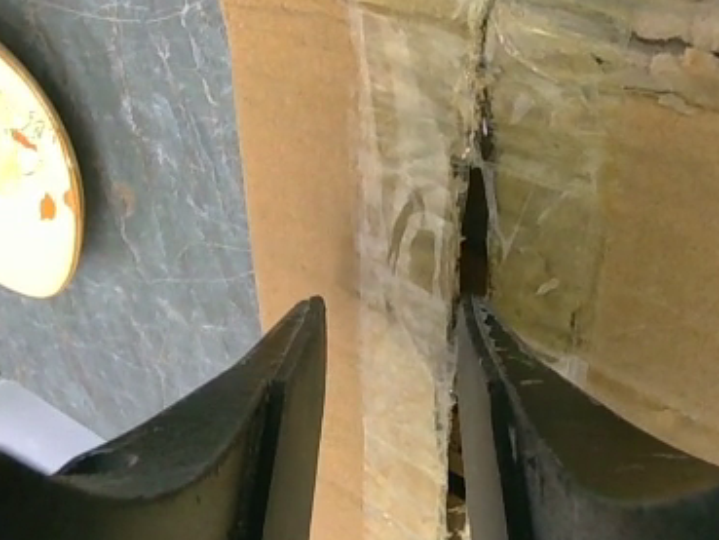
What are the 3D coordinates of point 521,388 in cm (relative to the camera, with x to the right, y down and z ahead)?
(2.0, 1.5, 9.5)

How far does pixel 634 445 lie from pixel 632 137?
0.157 ft

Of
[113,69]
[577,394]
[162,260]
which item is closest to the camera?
[577,394]

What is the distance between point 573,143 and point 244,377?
2.29 inches

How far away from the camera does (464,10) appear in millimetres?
112

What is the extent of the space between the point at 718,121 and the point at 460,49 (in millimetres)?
39

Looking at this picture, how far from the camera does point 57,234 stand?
0.47m

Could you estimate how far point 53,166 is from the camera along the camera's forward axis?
0.44 metres

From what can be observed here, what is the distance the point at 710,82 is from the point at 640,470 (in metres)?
0.05

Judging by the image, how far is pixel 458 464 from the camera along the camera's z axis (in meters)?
0.17

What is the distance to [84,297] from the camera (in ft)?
1.73

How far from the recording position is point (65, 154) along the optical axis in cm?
40.6

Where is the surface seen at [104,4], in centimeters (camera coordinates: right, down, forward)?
(-12.4, -12.9, 36.7)

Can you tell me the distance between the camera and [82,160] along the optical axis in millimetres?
445

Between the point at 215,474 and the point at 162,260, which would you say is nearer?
the point at 215,474

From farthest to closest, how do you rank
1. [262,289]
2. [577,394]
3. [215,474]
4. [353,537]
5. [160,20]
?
[160,20], [353,537], [262,289], [577,394], [215,474]

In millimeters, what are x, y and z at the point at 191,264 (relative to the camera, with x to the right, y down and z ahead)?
(-94, -4, 437)

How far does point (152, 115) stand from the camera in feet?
1.27

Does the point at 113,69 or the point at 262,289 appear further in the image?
the point at 113,69

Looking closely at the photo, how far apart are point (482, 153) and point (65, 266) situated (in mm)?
396

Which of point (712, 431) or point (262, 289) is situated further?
point (262, 289)

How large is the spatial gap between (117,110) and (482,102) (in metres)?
0.33

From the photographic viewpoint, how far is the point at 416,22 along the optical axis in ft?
0.39
